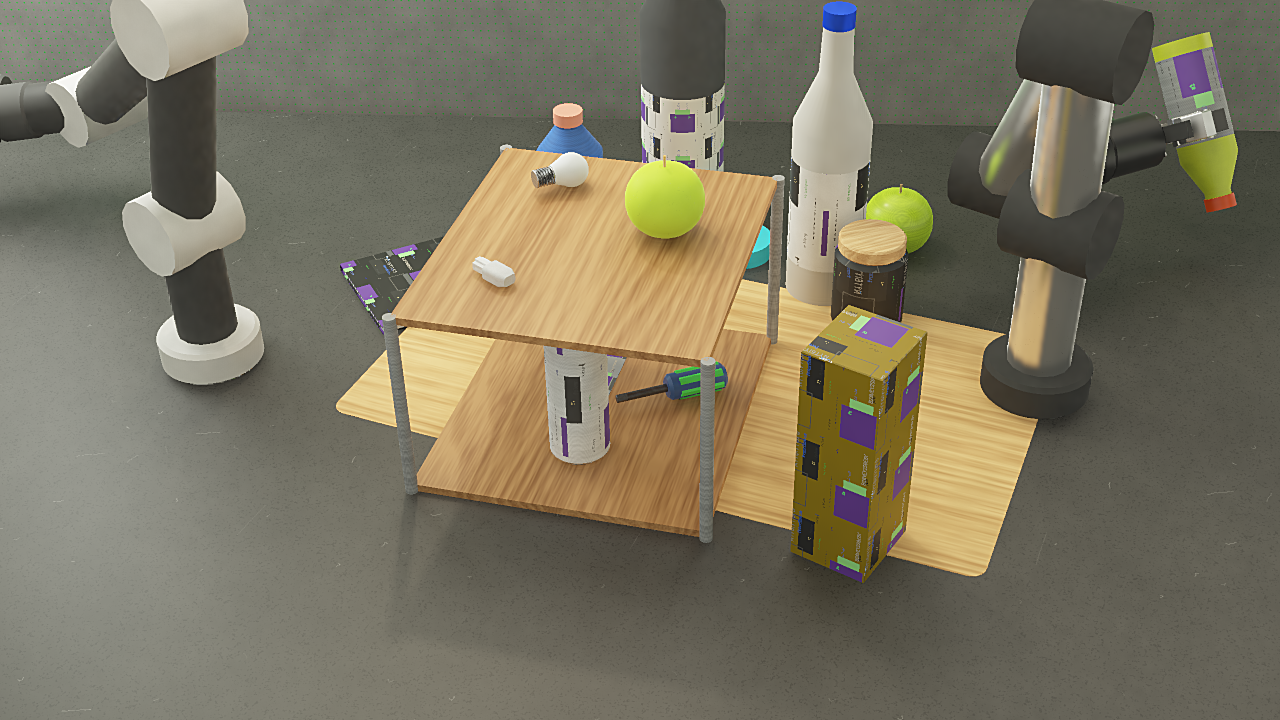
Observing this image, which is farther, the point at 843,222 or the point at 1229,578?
the point at 843,222

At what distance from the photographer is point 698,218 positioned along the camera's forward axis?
51.87 inches

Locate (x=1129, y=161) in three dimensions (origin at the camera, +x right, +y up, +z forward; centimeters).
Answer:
(48.5, 19.7, 155.0)

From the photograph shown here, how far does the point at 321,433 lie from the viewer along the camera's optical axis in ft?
4.65

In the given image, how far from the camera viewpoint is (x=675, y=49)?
157.2 cm

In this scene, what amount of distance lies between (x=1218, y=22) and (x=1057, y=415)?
0.66 meters

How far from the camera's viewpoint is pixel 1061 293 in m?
1.36

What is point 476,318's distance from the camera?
1240mm

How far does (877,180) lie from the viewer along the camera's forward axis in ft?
5.83

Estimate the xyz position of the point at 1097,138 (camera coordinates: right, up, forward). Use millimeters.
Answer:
(370, 179, 1266)

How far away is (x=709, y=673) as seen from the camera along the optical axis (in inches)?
46.20

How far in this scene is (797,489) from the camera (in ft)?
4.06

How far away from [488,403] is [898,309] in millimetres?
406

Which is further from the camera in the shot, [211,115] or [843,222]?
[843,222]

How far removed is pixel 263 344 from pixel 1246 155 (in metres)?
1.13

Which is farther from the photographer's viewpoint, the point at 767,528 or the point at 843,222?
the point at 843,222

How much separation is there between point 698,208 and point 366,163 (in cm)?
64.5

